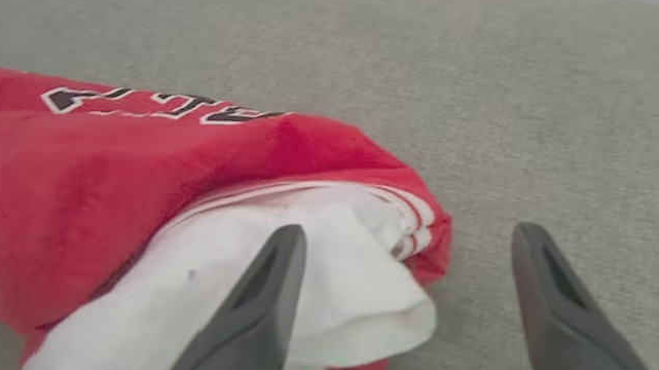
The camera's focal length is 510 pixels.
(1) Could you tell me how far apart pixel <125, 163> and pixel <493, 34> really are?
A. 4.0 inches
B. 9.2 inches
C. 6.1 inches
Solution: B
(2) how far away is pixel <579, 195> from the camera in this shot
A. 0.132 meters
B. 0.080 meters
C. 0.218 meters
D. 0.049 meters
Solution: C
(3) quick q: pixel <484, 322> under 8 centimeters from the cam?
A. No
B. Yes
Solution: A
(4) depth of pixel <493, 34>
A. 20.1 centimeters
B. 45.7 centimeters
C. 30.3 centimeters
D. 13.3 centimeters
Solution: C
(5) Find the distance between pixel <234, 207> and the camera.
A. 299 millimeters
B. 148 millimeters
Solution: B
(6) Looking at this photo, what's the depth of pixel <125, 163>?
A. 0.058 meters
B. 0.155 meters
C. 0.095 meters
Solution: B
